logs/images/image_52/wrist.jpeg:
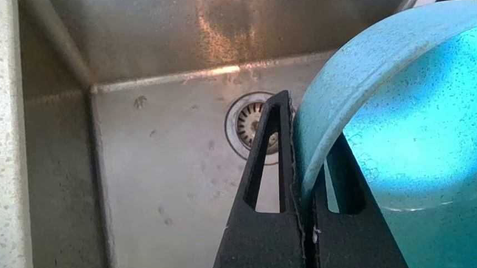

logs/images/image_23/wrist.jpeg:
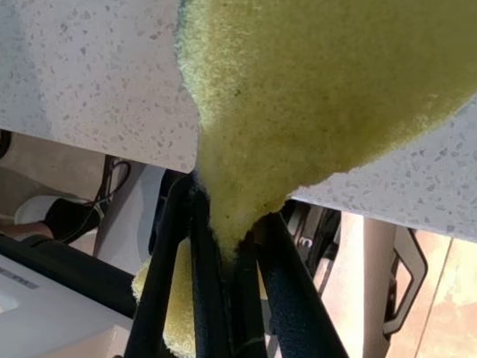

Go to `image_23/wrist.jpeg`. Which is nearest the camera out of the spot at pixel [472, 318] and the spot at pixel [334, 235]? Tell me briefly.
the spot at pixel [334, 235]
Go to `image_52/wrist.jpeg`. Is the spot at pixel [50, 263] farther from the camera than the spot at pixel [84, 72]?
no
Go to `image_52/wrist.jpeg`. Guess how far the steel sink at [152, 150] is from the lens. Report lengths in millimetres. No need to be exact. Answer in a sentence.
The depth is 512 mm.
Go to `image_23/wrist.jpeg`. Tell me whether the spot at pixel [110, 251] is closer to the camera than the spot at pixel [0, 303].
no
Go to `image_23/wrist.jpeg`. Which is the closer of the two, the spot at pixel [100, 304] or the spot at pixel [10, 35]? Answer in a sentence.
The nearer one is the spot at pixel [10, 35].
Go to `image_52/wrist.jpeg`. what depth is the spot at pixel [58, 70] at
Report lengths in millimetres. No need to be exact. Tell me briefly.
404 mm.
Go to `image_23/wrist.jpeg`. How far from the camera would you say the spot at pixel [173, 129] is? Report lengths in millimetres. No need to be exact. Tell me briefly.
Estimated at 290 mm.
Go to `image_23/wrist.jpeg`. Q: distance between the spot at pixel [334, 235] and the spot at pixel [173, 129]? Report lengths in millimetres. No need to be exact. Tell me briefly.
Looks like 728 mm.
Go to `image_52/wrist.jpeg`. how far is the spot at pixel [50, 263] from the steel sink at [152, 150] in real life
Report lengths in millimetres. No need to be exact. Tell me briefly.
241 mm
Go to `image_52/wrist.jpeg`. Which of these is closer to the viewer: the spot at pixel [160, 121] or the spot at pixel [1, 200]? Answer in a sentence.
That's the spot at pixel [1, 200].
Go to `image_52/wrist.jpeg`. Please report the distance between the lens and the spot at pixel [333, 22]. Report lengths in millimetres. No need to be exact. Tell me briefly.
515 mm from the camera.
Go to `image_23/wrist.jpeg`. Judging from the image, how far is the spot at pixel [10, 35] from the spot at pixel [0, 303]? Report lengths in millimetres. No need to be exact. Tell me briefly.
About 165 mm apart.
